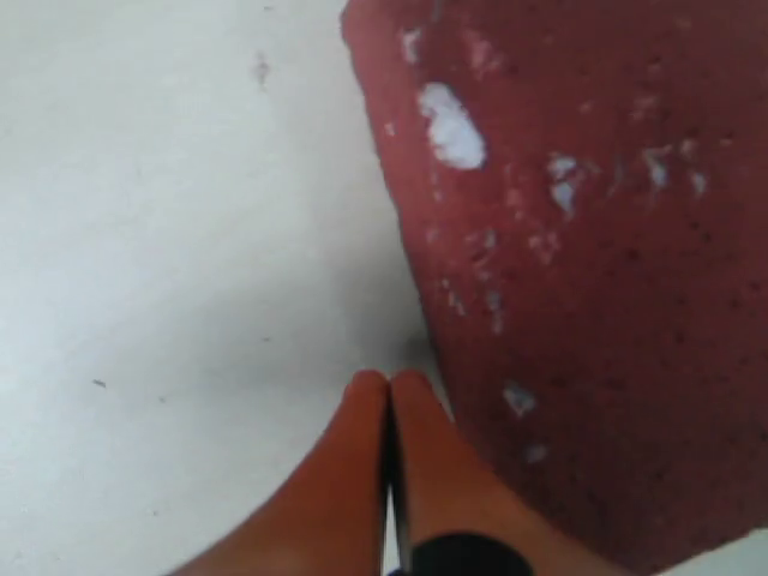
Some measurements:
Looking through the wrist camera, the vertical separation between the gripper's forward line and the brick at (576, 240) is 4.1 centimetres up.
